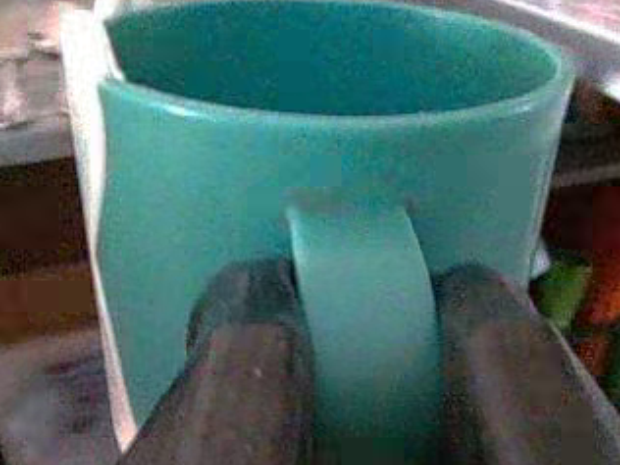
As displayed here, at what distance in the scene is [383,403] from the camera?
78 millimetres

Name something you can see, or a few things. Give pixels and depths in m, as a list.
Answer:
- mug [330,185]: 0.091 m

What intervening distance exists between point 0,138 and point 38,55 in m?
0.117

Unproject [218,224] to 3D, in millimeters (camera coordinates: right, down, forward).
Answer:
(-11, -1, 97)

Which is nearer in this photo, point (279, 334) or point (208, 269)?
point (279, 334)

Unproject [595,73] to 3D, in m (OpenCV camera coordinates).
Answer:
(0.194, -0.108, 0.546)

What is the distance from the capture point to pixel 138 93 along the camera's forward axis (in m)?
0.097

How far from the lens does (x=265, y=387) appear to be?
2.70 inches

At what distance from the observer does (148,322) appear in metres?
0.115

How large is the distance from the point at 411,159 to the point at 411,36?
0.074 metres

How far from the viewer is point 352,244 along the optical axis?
8.6 cm

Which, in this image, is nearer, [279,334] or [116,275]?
[279,334]

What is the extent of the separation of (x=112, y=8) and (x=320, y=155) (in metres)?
0.071

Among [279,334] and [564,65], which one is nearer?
[279,334]

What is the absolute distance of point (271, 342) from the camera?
74 mm

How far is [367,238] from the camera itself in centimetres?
8.7

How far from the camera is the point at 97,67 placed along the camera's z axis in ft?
0.358
